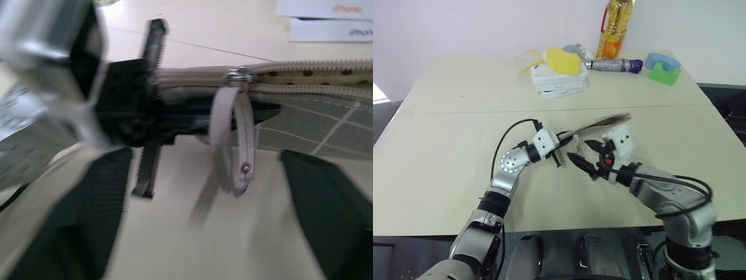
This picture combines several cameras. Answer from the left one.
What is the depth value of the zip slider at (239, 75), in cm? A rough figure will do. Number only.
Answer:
11
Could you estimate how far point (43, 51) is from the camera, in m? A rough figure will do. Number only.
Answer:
0.08
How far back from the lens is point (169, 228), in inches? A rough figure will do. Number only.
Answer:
7
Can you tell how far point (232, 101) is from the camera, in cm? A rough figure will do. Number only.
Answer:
10
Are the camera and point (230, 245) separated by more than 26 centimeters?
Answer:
no
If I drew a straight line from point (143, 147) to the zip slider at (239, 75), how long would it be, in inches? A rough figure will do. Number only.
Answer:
3
